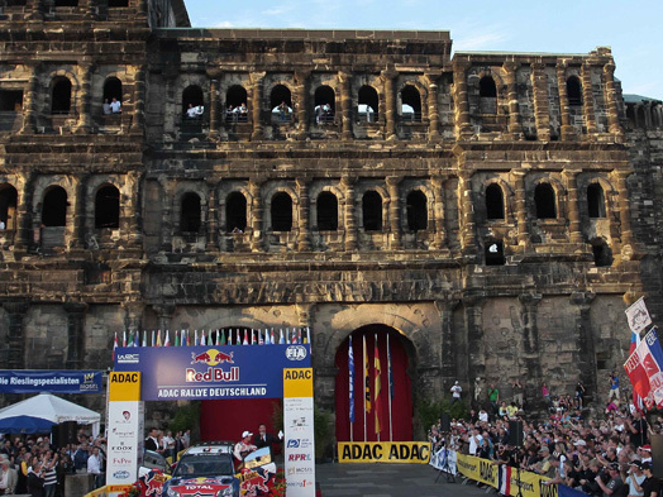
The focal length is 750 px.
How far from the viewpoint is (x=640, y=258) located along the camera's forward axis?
103 ft

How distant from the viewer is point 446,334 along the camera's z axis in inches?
1199

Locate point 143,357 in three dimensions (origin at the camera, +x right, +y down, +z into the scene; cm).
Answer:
(-495, 286, 1980)

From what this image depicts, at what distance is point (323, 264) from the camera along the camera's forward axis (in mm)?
30429

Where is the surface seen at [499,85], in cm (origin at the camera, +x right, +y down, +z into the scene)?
(746, -726, 3288)

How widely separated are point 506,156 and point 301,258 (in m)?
9.90

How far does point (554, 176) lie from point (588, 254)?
3.74 meters

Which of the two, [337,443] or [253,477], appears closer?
[253,477]

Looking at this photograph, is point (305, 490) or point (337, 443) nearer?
point (305, 490)

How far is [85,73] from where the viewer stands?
31.1 meters

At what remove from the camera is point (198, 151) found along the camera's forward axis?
31170 mm

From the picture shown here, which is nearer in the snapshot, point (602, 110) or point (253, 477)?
point (253, 477)

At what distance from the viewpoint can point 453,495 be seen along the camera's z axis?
2148 centimetres

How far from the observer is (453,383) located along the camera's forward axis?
30158 mm

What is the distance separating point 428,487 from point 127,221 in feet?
51.6

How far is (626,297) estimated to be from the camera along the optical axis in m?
31.0

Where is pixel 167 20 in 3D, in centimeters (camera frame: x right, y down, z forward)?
(-809, -1126, 3661)

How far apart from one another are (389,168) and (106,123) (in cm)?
1203

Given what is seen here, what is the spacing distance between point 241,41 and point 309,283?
10.9 meters

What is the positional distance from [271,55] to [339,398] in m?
15.0

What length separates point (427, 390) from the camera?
30.3 m
